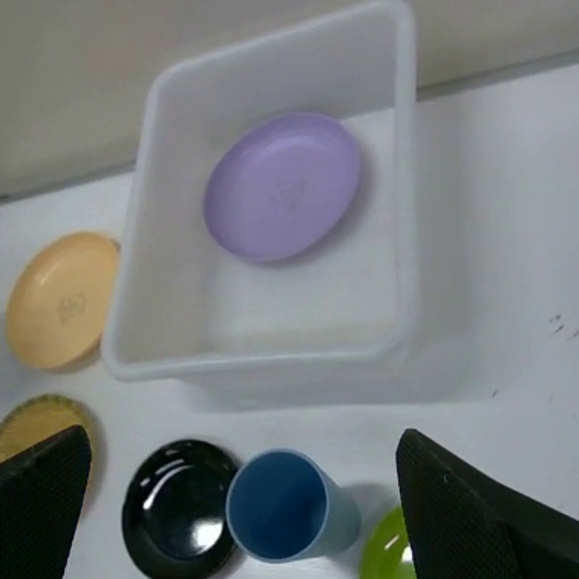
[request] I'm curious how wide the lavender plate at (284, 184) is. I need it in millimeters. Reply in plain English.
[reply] Something like 195 millimetres.
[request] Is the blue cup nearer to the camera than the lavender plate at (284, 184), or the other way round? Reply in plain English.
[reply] The blue cup is in front.
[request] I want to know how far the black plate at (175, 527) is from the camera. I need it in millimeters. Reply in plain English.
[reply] Estimated at 628 millimetres.
